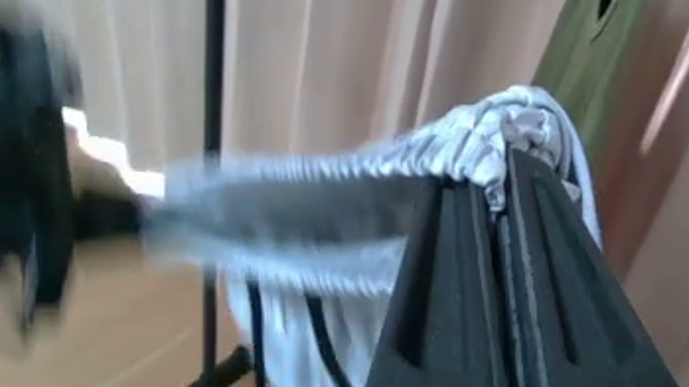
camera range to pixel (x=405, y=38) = 0.793 m
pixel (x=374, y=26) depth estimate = 0.803 m
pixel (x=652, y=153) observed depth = 0.669 m
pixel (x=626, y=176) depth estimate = 0.701 m
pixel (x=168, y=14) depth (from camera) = 0.978 m
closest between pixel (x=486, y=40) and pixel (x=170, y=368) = pixel (x=486, y=40)
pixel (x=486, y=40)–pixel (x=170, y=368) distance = 0.774 m
